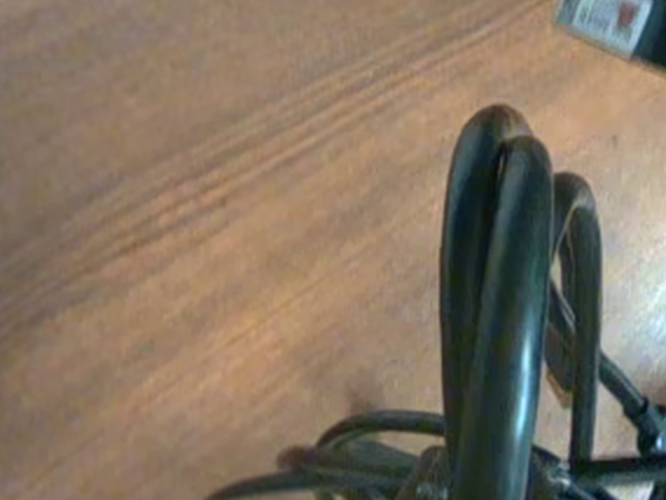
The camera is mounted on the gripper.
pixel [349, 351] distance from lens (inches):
16.8
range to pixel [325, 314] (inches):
17.1
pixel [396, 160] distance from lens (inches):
18.5
